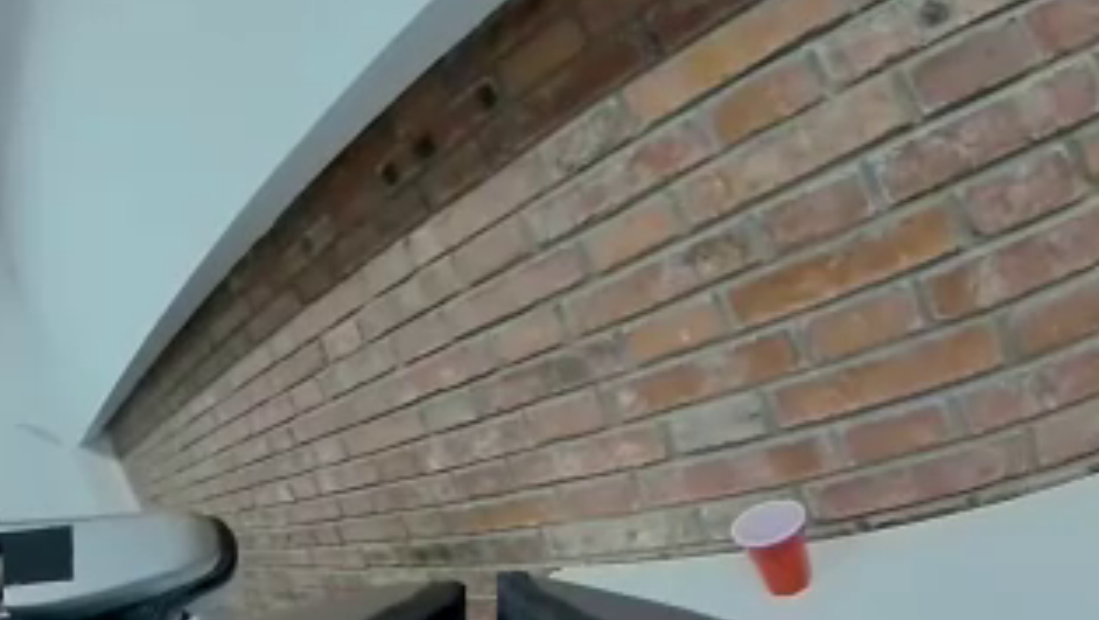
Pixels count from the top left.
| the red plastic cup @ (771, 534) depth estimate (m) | 0.471 |
